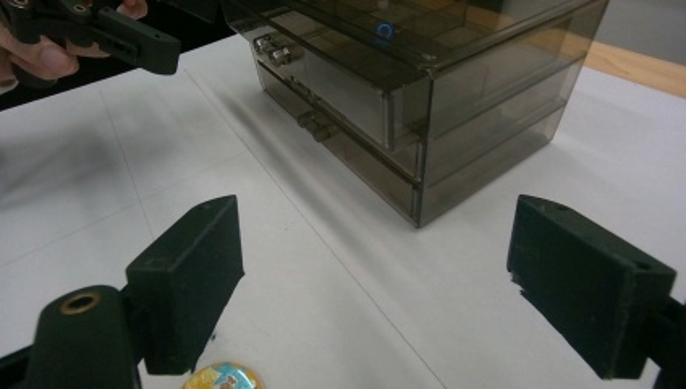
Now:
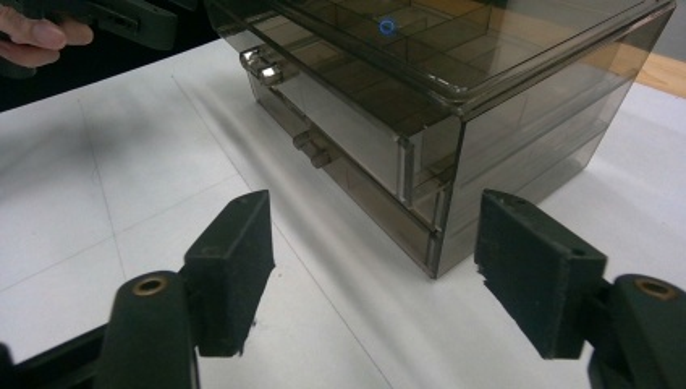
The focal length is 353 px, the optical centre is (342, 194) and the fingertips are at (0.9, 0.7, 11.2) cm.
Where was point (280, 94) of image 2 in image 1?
[286, 81]
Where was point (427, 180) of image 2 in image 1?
[408, 134]
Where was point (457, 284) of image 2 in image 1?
[439, 233]
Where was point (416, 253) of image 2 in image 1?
[403, 208]
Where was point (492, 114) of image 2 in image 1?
[457, 77]
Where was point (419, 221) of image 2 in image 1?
[404, 176]
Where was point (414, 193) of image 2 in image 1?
[397, 143]
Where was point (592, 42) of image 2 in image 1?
[539, 26]
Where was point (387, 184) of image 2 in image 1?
[375, 136]
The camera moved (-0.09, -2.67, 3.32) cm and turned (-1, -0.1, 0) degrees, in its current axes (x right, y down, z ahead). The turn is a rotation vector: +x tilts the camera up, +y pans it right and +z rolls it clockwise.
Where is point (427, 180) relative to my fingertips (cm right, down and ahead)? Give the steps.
Match in image 1: (408, 134)
Lens distortion: small
Corrected for the turn = (408, 134) rotated by (1, 0.1, 0) degrees = (409, 128)
Shift in y = 128 - 180 = -52 px
Pixels from centre = 128 - 194 = -66 px
Depth = (focal length * move down - pixels from centre * move ahead) / shift = (353 * (-2.67) - (-66) * 3.32) / (-52) = (-942.51 - (-219.12)) / (-52) = -723.39 / (-52) = 13.9 cm
Right of the camera = (x - centre x) * depth / focal length = (427 - 342) * 13.9 / 353 = 3.3 cm
Down from the camera = (y - centre y) * depth / focal length = (180 - 194) * 13.9 / 353 = -0.6 cm
From the fingertips = (right, down, depth) - fingertips = (3.3, -0.6, 13.9) - (0.9, 0.7, 11.2) = (2.4, -1.3, 2.7) cm
Would closing now pinch that exact spot? no
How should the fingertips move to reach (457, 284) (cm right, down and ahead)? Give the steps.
Match in image 1: (439, 233)
Lens distortion: small
Corrected for the turn = (439, 233) rotated by (1, 0.1, 0) degrees = (439, 227)
Shift in y = 227 - 284 = -57 px
Pixels from centre = 227 - 194 = 33 px
Depth = (focal length * move down - pixels from centre * move ahead) / shift = (353 * (-2.67) - 33 * 3.32) / (-57) = (-942.51 - 109.56) / (-57) = -1052.07 / (-57) = 18.5 cm
Right of the camera = (x - centre x) * depth / focal length = (457 - 342) * 18.5 / 353 = 6.0 cm
Down from the camera = (y - centre y) * depth / focal length = (284 - 194) * 18.5 / 353 = 4.7 cm
From the fingertips = (right, down, depth) - fingertips = (6.0, 4.7, 18.5) - (0.9, 0.7, 11.2) = (5.1, 4.0, 7.3) cm
Would closing now pinch that exact spot? no
